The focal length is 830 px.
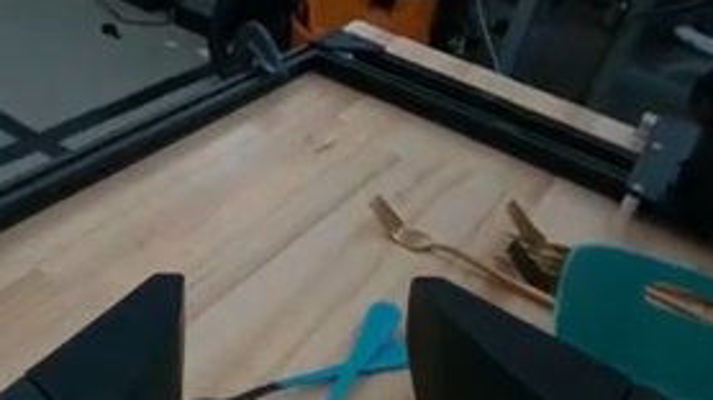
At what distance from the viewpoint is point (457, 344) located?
0.296ft

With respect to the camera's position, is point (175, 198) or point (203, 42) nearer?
point (175, 198)

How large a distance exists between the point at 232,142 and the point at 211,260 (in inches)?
6.28

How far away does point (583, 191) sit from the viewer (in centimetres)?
74.6

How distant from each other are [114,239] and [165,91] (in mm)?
2178

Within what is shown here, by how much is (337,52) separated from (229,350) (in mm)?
446

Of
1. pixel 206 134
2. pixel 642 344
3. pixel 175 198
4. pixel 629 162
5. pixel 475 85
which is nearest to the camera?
pixel 642 344

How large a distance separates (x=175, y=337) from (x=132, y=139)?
1.718 ft

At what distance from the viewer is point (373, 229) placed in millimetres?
601

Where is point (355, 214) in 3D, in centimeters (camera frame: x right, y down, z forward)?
(-0.3, 1.0, 61.1)

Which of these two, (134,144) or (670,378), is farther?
(134,144)

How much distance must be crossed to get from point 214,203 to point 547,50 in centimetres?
298.8

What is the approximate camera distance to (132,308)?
0.090 meters

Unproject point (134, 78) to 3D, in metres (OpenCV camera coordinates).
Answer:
(-0.728, -0.399, 2.639)

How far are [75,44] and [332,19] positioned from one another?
88.3cm

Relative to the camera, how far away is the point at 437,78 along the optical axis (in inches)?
33.53

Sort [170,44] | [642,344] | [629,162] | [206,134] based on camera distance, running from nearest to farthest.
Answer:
[642,344]
[206,134]
[629,162]
[170,44]

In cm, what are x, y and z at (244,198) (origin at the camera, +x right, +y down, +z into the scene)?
(-8.1, -0.1, 58.8)

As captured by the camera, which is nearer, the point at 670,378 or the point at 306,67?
the point at 670,378

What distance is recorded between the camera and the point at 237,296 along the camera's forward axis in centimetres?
49.6

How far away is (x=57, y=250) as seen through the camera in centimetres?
48.2

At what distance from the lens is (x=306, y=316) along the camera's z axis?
498 mm

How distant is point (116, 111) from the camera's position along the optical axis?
7.932 feet
